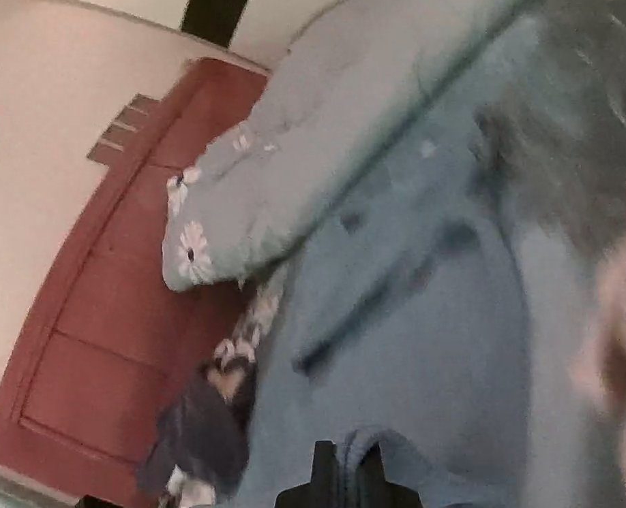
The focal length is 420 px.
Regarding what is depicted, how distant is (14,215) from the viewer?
1.239 metres

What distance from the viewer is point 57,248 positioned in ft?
4.073

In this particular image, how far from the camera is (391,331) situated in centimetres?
30.3

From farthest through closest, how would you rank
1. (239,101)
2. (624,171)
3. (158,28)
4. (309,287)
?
(158,28), (239,101), (309,287), (624,171)

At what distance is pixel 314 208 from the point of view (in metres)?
0.732

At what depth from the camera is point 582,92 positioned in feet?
0.698

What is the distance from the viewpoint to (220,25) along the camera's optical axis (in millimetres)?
1817

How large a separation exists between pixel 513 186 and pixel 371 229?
166mm

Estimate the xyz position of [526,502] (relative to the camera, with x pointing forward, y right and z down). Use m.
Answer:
(0.125, 0.083, 0.092)

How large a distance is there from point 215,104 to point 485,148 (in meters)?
1.465

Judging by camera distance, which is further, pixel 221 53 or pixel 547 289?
pixel 221 53

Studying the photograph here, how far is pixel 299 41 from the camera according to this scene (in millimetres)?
1376

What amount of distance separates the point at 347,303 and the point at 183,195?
0.863 meters

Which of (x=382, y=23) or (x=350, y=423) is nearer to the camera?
(x=350, y=423)

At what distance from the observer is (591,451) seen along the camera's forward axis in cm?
11.2

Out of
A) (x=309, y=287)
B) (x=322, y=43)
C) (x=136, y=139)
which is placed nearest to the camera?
(x=309, y=287)

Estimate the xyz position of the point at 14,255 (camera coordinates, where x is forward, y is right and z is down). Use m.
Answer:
(1.182, -1.021, -0.056)

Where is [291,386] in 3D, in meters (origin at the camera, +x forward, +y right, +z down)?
(0.488, -0.027, 0.159)

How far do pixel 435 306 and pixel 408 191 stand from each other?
12.8cm

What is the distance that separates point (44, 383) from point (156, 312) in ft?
1.265

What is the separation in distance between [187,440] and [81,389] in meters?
0.599

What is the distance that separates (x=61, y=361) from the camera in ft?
3.230

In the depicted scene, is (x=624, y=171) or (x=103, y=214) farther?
(x=103, y=214)
